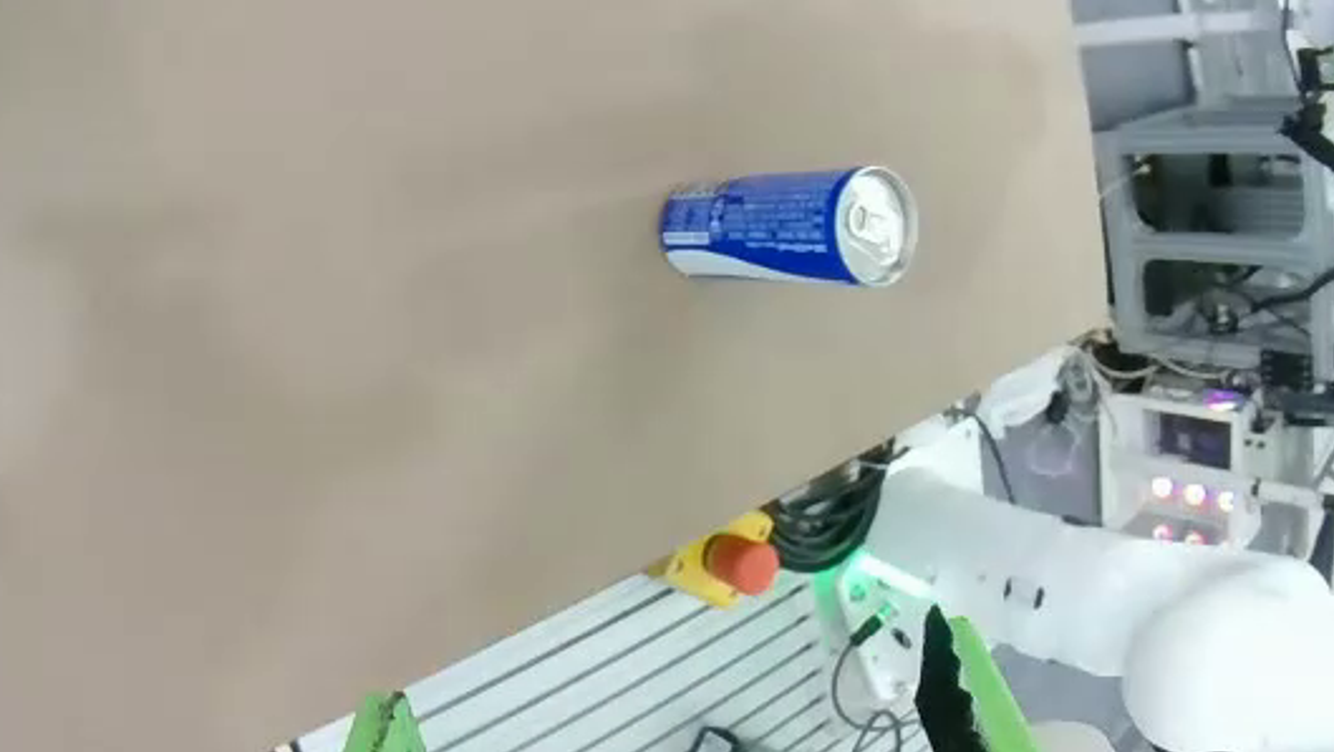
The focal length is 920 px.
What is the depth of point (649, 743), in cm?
70.3
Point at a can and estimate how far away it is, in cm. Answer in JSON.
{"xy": [835, 225], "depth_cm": 36.0}
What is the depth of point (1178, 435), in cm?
226.6
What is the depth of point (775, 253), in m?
0.398
